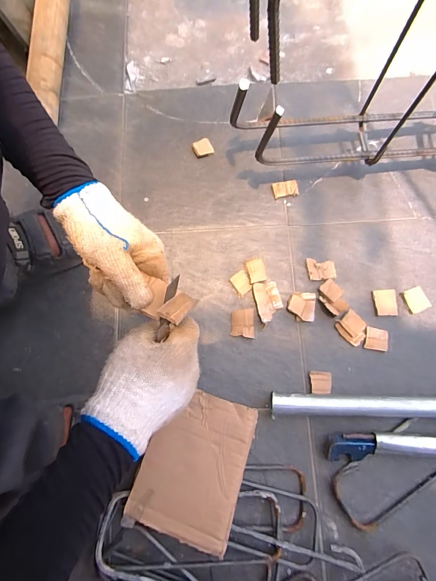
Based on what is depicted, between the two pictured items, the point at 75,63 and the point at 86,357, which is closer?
the point at 86,357

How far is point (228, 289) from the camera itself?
0.55 m

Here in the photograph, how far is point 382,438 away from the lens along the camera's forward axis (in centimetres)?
46.6

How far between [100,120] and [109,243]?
1.442 ft

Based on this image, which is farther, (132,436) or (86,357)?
(86,357)

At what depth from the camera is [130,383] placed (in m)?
0.29

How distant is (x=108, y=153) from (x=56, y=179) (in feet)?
1.07

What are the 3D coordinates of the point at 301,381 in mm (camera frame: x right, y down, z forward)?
(130, 141, 513)

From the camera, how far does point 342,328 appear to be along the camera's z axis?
517mm

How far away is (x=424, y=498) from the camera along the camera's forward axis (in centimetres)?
48.1

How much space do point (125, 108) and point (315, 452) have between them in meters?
0.69

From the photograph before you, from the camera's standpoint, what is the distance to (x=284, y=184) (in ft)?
1.85

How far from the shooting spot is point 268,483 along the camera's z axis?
1.597 feet

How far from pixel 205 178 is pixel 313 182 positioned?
198 mm

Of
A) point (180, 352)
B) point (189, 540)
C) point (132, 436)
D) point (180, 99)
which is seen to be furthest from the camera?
point (180, 99)

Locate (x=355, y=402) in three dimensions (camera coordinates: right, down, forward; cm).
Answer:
(19.6, 15.8, 47.4)

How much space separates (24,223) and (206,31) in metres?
0.56

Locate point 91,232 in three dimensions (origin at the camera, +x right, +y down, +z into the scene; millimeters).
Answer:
(-121, -56, 303)

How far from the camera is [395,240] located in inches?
21.59

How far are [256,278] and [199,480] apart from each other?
0.30 m

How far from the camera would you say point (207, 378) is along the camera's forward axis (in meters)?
0.52

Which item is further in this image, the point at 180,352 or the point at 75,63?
the point at 75,63

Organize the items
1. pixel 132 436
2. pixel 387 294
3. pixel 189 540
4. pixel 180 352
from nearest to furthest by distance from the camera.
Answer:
1. pixel 132 436
2. pixel 180 352
3. pixel 189 540
4. pixel 387 294
